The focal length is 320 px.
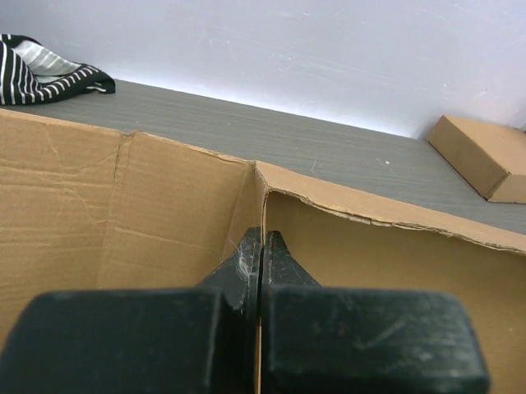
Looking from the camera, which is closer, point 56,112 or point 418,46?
point 56,112

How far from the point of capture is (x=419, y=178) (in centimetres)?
56.2

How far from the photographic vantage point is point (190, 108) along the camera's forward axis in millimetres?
489

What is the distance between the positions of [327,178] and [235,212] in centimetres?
30.9

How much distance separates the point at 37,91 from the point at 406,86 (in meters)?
0.60

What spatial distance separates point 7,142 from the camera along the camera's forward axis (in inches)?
5.61

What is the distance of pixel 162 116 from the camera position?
17.76 inches

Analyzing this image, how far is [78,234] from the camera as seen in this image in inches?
6.76

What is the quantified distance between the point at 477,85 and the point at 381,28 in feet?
0.89

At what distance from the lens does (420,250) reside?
192 millimetres

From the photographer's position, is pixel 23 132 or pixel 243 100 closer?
pixel 23 132

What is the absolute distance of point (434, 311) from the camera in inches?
1.31

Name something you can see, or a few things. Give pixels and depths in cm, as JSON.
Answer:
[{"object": "raised wall", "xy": [165, 205], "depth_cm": 17.6}]

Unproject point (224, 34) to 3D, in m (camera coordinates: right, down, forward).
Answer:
(-0.061, -0.254, 0.493)

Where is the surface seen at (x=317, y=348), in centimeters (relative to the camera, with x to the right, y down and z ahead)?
(0.5, 1.5, 3.1)

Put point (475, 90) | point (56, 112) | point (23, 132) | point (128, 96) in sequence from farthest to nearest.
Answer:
point (475, 90) > point (128, 96) > point (56, 112) > point (23, 132)

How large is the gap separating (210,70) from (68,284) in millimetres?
437

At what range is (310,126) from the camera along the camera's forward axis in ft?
1.87
